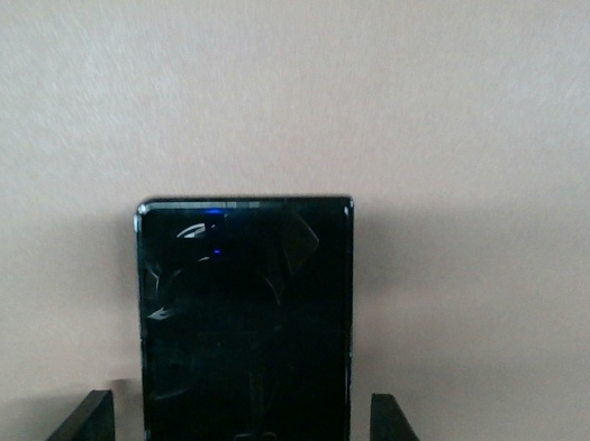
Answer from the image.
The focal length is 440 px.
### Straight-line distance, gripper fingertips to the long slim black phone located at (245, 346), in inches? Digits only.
1.5

